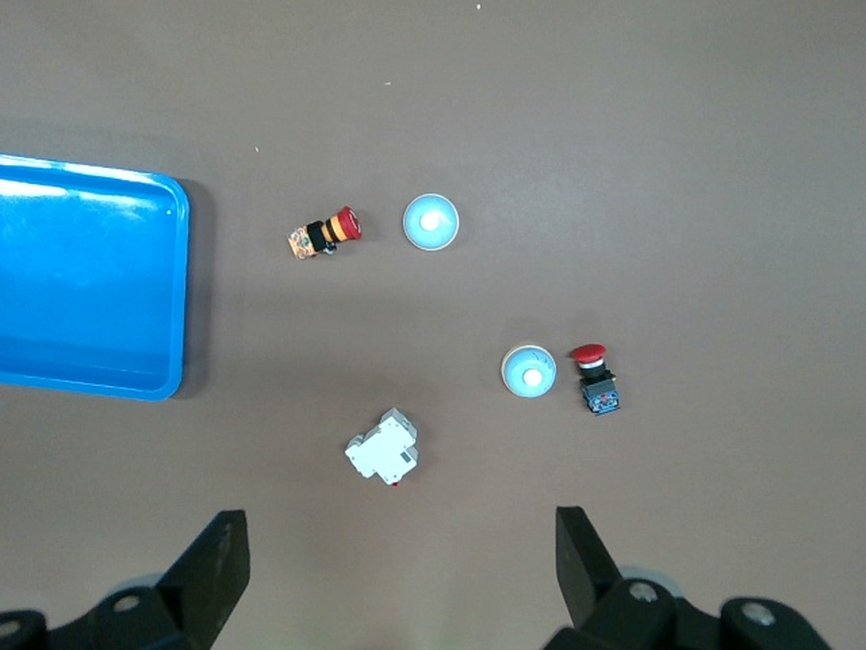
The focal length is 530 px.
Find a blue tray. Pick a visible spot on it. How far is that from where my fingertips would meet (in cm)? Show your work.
Where the fingertips would meet: pixel (401, 518), depth ~ 16.4 cm
Blue tray: pixel (95, 237), depth ~ 61.5 cm
Ahead = object depth - fingertip depth = 61.5 - 16.4 = 45.1 cm
Right of the fingertips ~ -39.3 cm
Down from the fingertips ~ -16.6 cm
Distance = sqrt(ahead**2 + right**2 + down**2) = sqrt(45.1**2 + (-39.3)**2 + (-16.6)**2) = 62.1 cm
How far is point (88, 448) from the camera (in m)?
0.660
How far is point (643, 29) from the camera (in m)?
0.570
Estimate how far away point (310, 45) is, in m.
0.579
